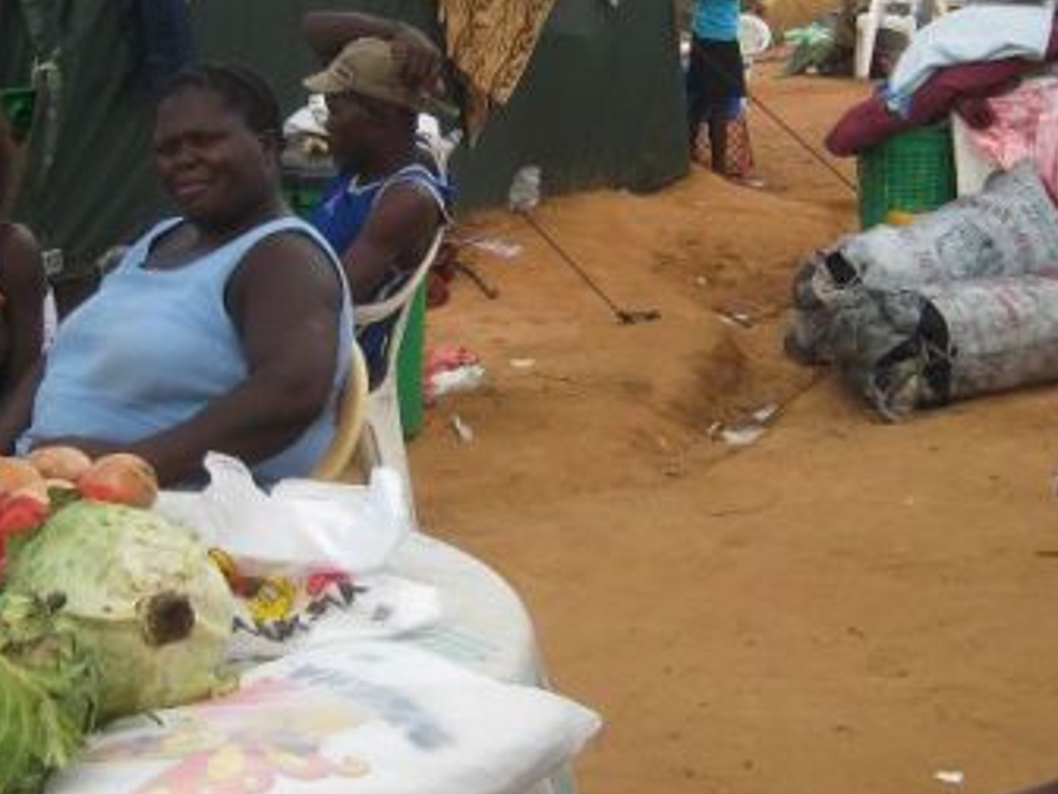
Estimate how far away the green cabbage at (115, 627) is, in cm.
208.2
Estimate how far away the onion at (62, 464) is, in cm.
268.4
